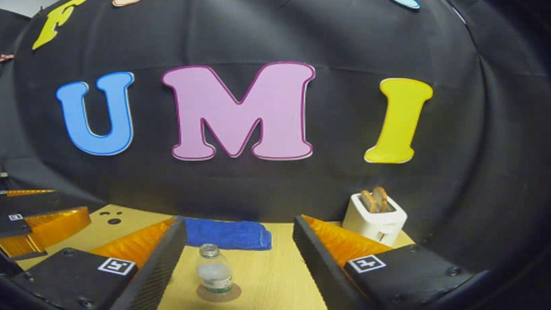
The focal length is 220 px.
Of the white toaster at [374, 217] and the blue cloth at [228, 233], the more distant from the viewpoint is the blue cloth.
In this image, the depth of the spot at pixel [294, 56] is roughly 19.5 in.
Relative to the camera, the spot at pixel [342, 216] sits at a depth of 28.1 in.
The spot at pixel [265, 202] has a depth from the camera of 26.0 in.
In camera coordinates, the spot at pixel [290, 169] has a depth of 24.3 in.
